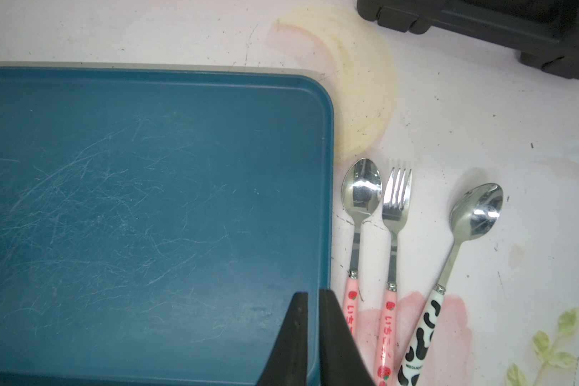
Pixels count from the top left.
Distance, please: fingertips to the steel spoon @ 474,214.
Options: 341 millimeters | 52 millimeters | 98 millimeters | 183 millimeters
183 millimeters
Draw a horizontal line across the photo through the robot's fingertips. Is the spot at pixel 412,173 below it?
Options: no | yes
no
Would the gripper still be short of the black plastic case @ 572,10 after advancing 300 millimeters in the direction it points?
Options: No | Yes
No
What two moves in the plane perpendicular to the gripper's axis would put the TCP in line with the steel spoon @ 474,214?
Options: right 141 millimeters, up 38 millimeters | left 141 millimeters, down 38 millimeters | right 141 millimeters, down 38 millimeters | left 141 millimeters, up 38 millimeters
right 141 millimeters, down 38 millimeters
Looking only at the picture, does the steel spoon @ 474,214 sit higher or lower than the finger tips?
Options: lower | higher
higher
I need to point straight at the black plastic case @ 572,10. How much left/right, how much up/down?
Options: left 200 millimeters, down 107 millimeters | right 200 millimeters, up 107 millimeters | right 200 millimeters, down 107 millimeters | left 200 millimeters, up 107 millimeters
right 200 millimeters, up 107 millimeters
